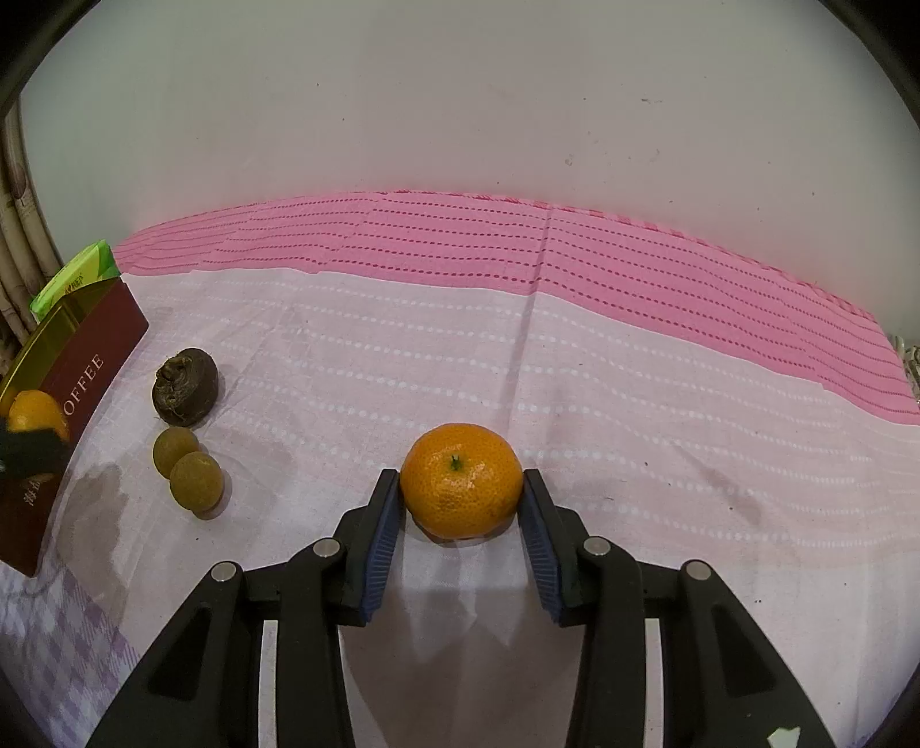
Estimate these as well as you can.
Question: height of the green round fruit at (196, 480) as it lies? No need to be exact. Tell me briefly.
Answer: It stands 2 centimetres high.

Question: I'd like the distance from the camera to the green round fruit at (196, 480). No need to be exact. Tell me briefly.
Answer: Depth: 11 centimetres.

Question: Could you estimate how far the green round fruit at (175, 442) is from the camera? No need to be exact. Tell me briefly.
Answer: Estimated at 12 centimetres.

